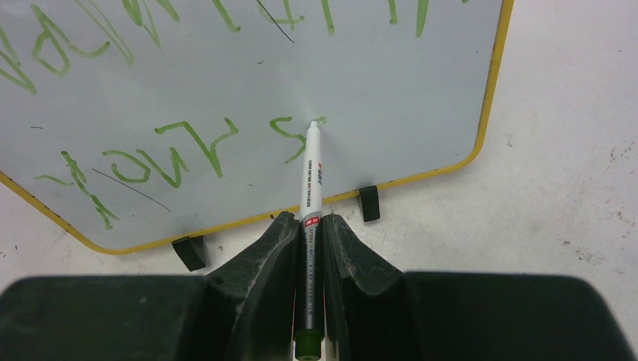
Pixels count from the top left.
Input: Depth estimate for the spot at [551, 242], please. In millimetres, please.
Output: The camera is 241 mm from the spot at [551, 242].
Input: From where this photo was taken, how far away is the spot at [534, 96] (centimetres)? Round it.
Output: 28 cm, roughly.
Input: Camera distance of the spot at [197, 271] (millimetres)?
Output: Roughly 260 mm from the viewpoint.
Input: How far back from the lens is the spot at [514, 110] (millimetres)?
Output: It's roughly 276 mm from the lens.
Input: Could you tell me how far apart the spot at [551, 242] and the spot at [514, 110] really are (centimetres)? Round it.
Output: They're about 11 cm apart.
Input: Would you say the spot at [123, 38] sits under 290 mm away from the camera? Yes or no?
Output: Yes.
